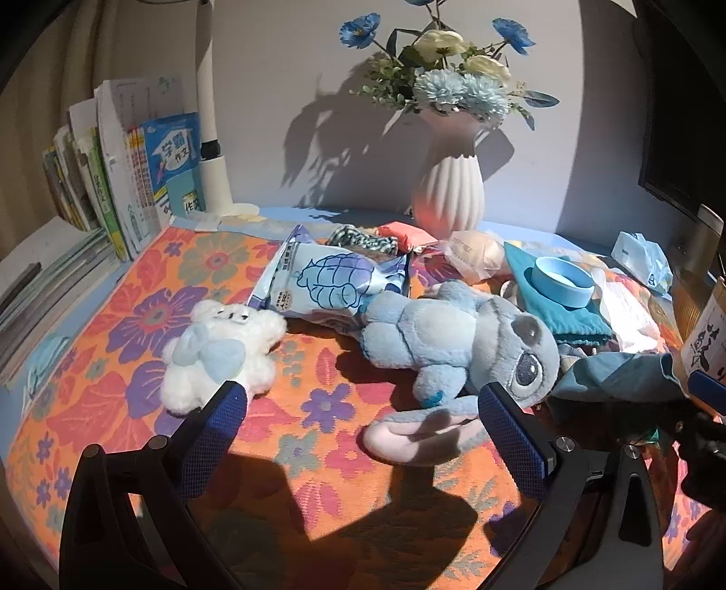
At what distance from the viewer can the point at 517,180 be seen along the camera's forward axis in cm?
37.5

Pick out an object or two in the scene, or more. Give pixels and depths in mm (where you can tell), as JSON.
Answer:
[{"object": "flowered mat", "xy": [113, 363]}, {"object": "blue plush toy", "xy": [458, 336], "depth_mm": 148}]

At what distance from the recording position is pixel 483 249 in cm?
24.5

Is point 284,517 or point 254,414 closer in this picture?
point 284,517

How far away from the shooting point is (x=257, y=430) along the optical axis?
143 mm

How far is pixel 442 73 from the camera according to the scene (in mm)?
204

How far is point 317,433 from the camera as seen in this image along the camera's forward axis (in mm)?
144

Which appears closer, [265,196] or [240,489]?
[240,489]

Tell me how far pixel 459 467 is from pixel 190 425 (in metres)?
0.130

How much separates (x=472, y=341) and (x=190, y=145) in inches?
20.64

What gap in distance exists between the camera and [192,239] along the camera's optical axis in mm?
310

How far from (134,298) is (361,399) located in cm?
26.7

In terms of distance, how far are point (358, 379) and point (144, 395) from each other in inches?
6.24

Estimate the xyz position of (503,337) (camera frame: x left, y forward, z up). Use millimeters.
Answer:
(-77, 135, -18)

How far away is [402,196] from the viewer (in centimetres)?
43.0

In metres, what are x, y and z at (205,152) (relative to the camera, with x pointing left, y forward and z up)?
(0.246, 0.347, 0.240)

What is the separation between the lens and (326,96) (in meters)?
0.342

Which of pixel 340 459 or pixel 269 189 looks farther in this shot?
pixel 269 189
